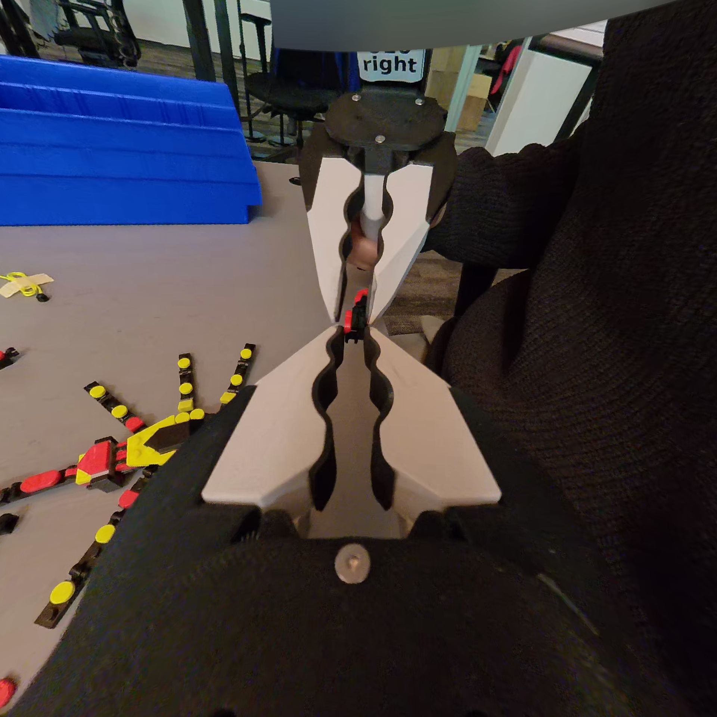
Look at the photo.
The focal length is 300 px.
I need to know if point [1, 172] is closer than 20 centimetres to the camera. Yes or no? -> No
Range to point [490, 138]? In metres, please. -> 2.674
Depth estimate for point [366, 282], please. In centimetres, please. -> 33.4
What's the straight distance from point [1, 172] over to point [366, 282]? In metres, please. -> 0.347
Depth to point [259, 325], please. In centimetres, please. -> 27.0
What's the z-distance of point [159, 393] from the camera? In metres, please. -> 0.213
